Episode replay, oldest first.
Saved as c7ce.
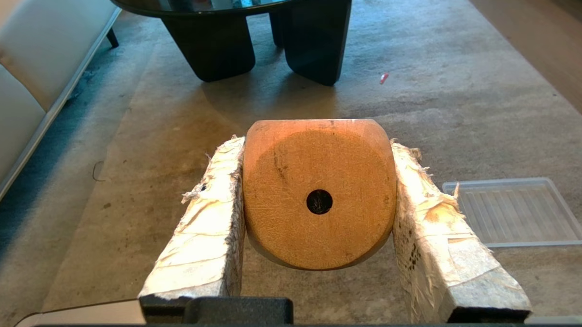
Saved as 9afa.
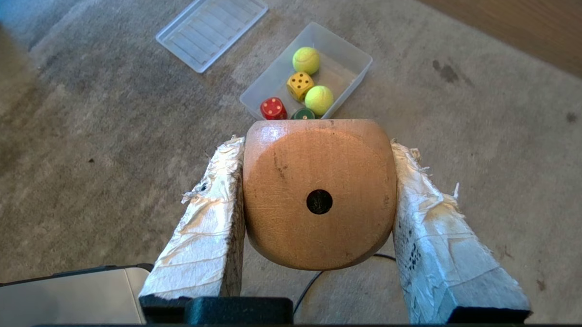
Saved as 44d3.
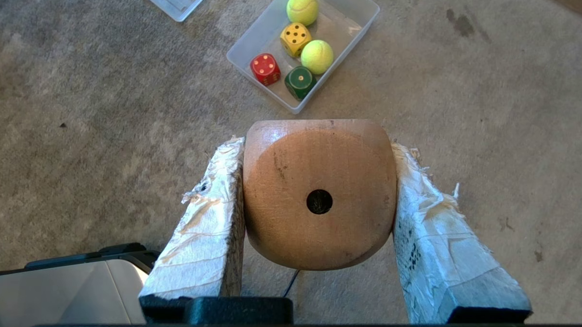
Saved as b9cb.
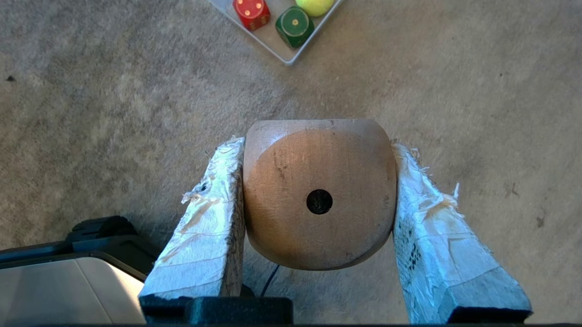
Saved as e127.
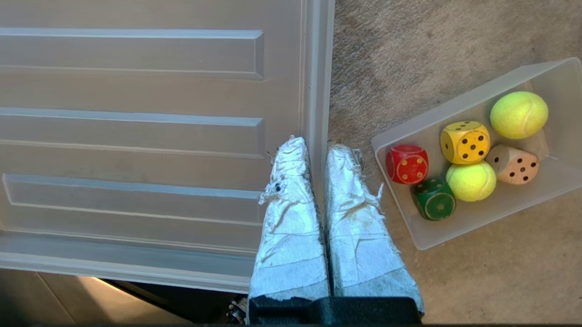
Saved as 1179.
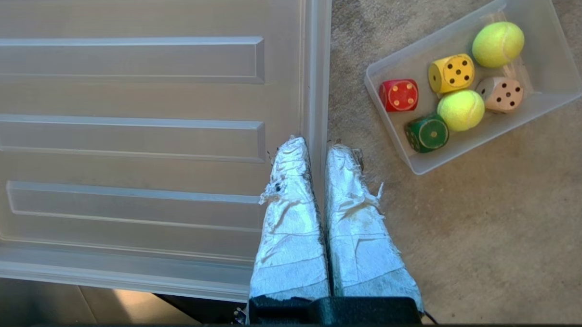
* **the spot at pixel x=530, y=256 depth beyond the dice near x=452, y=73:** 9.3 cm
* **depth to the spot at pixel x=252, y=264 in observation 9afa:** 63.6 cm
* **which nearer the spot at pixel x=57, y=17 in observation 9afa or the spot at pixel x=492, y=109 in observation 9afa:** the spot at pixel x=492, y=109 in observation 9afa
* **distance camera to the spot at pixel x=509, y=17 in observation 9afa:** 78.7 cm
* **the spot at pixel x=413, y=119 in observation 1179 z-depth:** 50.6 cm
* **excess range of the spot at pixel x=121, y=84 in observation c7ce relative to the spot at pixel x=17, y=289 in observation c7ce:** 53.3 cm
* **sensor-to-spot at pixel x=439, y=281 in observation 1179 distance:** 55.6 cm
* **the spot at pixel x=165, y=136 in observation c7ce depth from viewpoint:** 106.1 cm
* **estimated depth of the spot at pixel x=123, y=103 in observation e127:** 25.0 cm
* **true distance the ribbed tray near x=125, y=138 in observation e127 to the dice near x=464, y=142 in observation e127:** 41.1 cm
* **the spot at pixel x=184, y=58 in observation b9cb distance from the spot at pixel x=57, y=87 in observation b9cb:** 23.8 cm
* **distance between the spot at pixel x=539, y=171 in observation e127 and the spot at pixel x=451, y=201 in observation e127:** 14.2 cm
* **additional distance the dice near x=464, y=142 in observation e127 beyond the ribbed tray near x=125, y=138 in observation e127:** 16.2 cm
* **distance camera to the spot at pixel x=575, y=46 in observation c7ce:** 111.5 cm
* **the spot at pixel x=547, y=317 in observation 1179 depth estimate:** 56.5 cm
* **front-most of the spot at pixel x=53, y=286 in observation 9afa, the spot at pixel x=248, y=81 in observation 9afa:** the spot at pixel x=53, y=286 in observation 9afa
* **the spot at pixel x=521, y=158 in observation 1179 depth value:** 52.1 cm
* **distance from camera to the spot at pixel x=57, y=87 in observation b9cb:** 55.3 cm
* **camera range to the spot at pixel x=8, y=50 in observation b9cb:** 55.0 cm
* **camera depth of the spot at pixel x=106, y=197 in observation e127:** 27.9 cm
